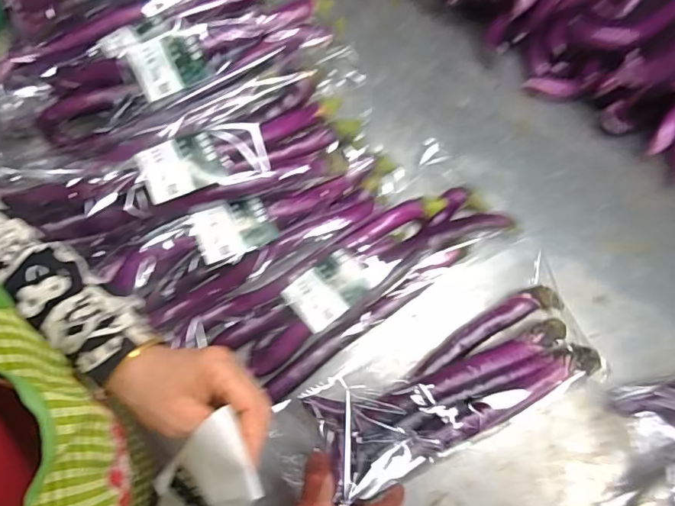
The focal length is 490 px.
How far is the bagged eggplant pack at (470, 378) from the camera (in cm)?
49.6
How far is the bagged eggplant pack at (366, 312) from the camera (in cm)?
53.0
